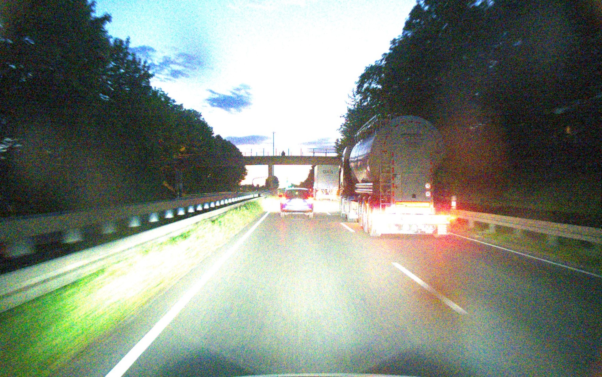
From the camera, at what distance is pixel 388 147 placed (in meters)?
15.6

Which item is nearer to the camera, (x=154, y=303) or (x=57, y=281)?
(x=57, y=281)

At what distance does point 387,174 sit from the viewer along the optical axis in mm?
16515

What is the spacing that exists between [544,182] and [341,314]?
20.7 metres

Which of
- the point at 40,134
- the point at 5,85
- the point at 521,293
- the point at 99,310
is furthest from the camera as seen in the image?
the point at 40,134

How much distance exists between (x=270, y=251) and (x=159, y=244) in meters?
3.44

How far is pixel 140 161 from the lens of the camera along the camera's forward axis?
5259 centimetres

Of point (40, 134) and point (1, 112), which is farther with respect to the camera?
point (40, 134)

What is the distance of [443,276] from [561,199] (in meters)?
14.4

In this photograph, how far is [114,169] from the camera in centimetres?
4939

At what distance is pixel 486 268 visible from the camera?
31.7ft

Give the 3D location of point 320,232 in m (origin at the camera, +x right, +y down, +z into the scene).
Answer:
(0.48, 1.49, 16.81)

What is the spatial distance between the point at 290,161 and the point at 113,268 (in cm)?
6837

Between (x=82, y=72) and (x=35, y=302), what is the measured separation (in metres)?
29.1

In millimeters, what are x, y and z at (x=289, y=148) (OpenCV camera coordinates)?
(-2358, -5050, 73510)

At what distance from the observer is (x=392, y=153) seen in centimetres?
1564

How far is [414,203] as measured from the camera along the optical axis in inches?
598

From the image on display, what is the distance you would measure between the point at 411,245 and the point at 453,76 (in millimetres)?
14252

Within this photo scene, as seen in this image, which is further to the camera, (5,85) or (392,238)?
(5,85)

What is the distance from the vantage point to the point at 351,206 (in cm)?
2305

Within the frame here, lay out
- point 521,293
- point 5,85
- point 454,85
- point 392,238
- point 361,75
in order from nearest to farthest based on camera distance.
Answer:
1. point 521,293
2. point 392,238
3. point 454,85
4. point 5,85
5. point 361,75

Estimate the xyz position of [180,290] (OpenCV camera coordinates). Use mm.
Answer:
(-1816, 1443, 7329)

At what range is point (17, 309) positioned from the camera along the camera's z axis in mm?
4386
